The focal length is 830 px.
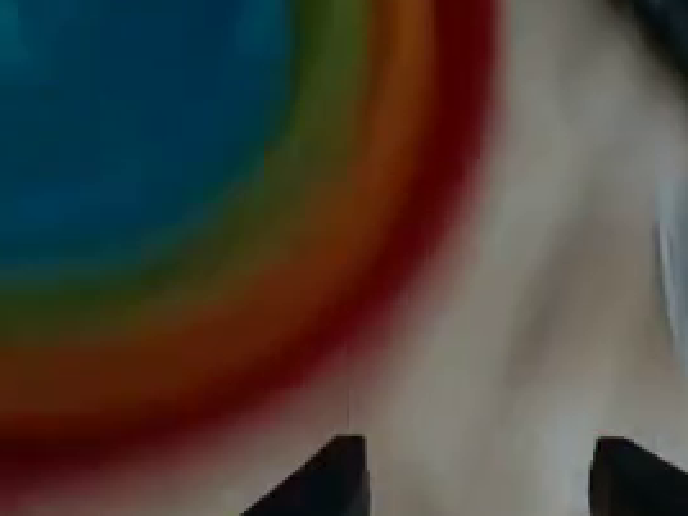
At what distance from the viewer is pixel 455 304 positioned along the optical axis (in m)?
0.342

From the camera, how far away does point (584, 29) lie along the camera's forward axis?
0.441m

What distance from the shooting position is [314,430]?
11.32 inches

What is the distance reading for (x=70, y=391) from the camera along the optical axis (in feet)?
0.514

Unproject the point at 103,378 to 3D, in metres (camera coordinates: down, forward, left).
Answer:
(0.023, 0.160, 0.046)

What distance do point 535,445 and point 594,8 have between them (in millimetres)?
241

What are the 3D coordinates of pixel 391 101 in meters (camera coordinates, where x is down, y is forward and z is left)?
(-0.039, 0.210, -0.012)

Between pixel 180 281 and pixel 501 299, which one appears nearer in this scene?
pixel 180 281

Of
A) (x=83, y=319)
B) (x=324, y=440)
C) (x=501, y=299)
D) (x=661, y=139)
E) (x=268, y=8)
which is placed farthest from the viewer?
(x=661, y=139)

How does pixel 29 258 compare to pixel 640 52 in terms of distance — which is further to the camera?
pixel 640 52

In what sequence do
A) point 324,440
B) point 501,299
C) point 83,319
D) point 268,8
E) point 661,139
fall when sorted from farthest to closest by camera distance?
point 661,139 > point 501,299 > point 324,440 > point 268,8 > point 83,319

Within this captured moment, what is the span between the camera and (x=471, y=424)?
0.334 meters

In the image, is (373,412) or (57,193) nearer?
(57,193)

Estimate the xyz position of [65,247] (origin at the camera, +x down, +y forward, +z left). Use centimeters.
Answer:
(-0.2, 16.8, 5.5)

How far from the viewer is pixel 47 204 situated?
0.560 ft

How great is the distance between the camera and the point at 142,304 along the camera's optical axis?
0.170 meters

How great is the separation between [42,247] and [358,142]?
0.252ft

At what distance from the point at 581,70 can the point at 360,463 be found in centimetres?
38.0

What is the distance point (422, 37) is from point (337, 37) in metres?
0.024

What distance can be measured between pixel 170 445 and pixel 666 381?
33.4cm

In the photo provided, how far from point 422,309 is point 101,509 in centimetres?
14.6

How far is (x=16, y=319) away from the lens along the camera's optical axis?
0.517 ft

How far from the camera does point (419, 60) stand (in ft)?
0.713
